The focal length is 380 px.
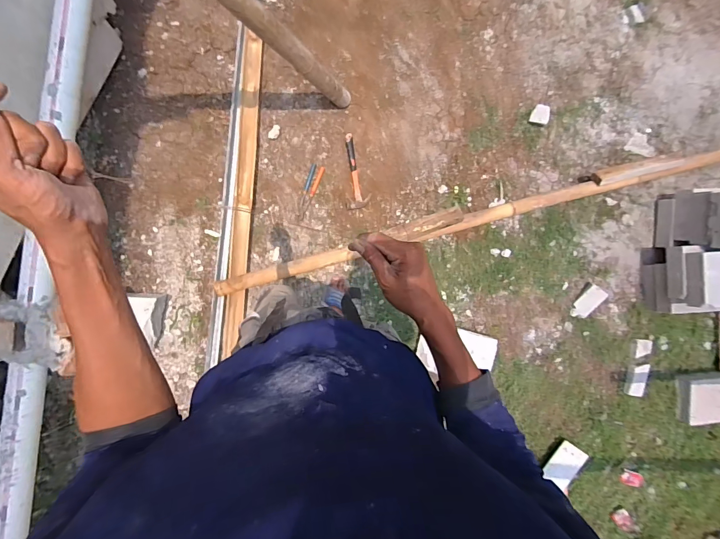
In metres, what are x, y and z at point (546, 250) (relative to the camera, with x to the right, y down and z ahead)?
(0.784, -0.081, 1.597)

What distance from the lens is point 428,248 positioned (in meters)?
1.60

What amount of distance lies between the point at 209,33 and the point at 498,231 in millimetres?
1339

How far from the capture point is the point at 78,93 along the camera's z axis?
1.13 meters

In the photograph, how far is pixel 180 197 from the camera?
138.0 centimetres

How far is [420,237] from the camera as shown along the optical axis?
1.38 metres

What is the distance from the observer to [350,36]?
55.55 inches

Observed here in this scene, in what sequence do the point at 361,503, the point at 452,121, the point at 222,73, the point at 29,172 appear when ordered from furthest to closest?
the point at 452,121 > the point at 222,73 > the point at 29,172 > the point at 361,503

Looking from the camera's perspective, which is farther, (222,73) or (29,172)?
(222,73)

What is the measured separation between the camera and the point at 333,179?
1450mm

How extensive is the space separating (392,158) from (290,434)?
1362 millimetres

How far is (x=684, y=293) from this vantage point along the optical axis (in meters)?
1.43

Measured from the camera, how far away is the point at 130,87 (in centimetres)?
134.9

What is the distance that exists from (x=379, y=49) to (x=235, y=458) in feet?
5.00

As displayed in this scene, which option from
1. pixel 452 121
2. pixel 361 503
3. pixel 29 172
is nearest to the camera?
pixel 361 503

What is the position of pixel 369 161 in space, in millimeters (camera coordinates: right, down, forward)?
(38, -421, 1486)

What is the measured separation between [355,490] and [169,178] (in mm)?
1402

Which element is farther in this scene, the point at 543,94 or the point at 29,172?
the point at 543,94

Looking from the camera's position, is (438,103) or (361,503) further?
(438,103)

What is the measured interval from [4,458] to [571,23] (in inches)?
92.83

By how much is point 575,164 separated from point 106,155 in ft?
5.90

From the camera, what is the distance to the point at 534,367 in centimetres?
157.6

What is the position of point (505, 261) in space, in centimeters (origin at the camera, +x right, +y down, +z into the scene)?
(61.2, -3.3, 159.5)
